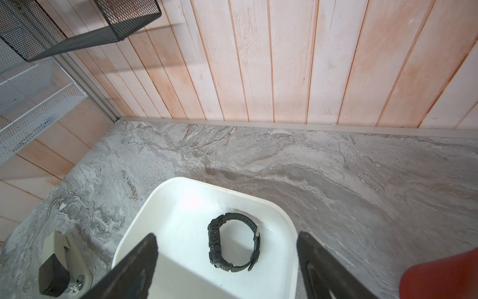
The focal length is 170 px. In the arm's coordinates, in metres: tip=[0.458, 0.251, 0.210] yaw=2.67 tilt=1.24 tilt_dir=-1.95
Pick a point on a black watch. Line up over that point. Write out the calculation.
Black watch: at (219, 263)
Spot straight below the gripper: (267, 287)
Offset right in the image ≈ -0.057 m
Offset up in the image ≈ 0.022 m
Image right, in the arm's axes = (cos(yaw), sin(yaw)) = (cos(2.67), sin(2.67)) = (-0.891, 0.454)
Image up, in the arm's axes = (-sin(yaw), cos(yaw)) = (-0.454, -0.891)
Move = offset right * image right + offset up * image up = -0.057 * (-0.891, 0.454) + 0.022 * (-0.454, -0.891) = (0.041, -0.045) m
Target = tip + move = (0.458, 0.251) + (0.041, -0.045) = (0.499, 0.206) m
Distance to move = sqrt(0.041^2 + (-0.045)^2) = 0.061 m
Lined up already (within 0.02 m)? 0.061 >= 0.02, so no
